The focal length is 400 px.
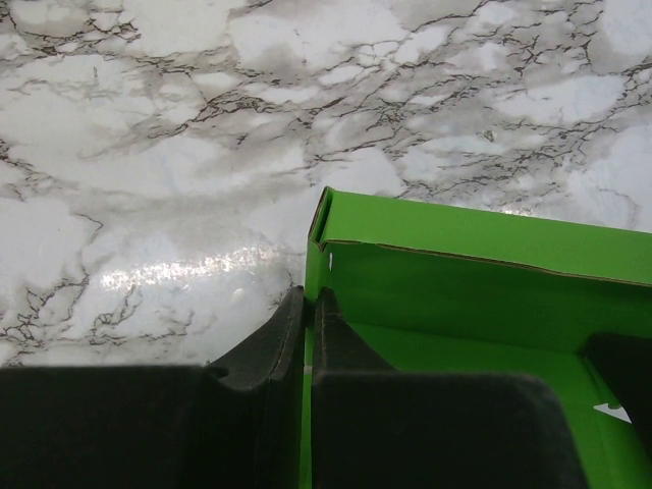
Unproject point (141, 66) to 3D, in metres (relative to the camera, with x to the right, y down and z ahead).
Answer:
(-0.100, -0.097, 0.210)

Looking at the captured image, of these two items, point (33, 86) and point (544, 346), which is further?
point (33, 86)

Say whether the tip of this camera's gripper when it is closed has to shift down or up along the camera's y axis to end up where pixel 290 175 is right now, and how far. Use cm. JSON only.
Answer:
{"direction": "up", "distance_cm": 5.7}

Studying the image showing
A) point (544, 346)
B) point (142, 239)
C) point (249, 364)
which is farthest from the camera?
point (142, 239)

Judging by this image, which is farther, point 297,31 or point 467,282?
point 297,31

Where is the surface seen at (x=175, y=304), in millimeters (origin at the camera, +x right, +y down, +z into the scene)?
(-76, 27, 198)

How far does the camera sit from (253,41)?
0.702 feet

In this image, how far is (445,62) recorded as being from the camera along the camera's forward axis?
8.57 inches

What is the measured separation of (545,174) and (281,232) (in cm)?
14.5

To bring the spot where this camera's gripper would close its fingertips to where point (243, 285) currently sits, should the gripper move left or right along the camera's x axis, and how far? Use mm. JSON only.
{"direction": "left", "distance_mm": 36}

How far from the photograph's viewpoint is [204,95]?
210mm

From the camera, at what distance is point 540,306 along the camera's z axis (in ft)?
0.499

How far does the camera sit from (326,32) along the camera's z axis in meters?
0.216

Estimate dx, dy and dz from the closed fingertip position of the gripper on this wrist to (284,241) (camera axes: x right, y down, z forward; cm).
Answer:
(-1.6, -2.3, 5.5)

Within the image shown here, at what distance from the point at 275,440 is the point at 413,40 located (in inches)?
8.69

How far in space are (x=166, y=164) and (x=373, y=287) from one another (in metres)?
0.126

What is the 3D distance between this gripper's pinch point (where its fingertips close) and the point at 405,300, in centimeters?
3.9

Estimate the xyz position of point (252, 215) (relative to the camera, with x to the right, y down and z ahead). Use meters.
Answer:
(-0.039, -0.017, 0.204)

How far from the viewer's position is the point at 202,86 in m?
0.210

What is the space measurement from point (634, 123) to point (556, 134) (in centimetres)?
4.6

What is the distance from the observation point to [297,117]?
0.692 feet

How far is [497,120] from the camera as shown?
21.6 cm

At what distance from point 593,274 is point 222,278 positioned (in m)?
0.156

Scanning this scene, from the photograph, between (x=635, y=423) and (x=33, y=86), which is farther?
(x=33, y=86)

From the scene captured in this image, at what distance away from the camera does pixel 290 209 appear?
0.674 ft

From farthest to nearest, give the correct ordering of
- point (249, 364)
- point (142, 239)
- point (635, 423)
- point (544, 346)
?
point (142, 239) → point (544, 346) → point (635, 423) → point (249, 364)

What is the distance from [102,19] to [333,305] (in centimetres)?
20.5
